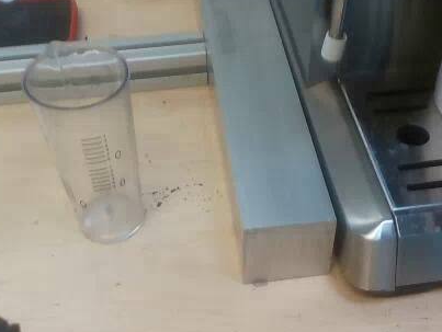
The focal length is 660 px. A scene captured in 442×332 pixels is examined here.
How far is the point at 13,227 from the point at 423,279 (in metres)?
0.244

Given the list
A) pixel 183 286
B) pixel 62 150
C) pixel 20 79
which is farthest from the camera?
pixel 20 79

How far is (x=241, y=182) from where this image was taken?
14.63 inches

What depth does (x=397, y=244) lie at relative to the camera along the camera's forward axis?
339mm

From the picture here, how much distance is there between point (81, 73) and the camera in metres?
0.361

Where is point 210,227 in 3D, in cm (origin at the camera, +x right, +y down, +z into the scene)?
(-0.6, 3.8, 40.7)

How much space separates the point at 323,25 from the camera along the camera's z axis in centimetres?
39.2

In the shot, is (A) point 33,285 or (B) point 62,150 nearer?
(B) point 62,150

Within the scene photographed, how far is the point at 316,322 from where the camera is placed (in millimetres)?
358

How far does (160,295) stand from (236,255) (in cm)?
5.1

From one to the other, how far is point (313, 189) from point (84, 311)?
0.143 metres

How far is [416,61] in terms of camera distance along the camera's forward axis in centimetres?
41.4

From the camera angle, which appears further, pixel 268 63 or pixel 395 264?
pixel 268 63

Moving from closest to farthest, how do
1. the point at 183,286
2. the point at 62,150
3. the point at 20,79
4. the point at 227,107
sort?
the point at 62,150 < the point at 183,286 < the point at 227,107 < the point at 20,79

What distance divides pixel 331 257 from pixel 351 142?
0.068 m

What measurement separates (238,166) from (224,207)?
46 millimetres

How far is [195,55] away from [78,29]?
121 mm

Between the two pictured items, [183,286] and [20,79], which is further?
[20,79]

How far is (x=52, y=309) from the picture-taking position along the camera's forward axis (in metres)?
0.369

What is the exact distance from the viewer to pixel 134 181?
379 mm

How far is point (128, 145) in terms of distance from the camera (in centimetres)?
35.8

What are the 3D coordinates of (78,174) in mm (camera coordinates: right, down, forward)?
(-75, 5, 355)

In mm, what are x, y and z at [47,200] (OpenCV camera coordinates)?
(-110, 22, 426)
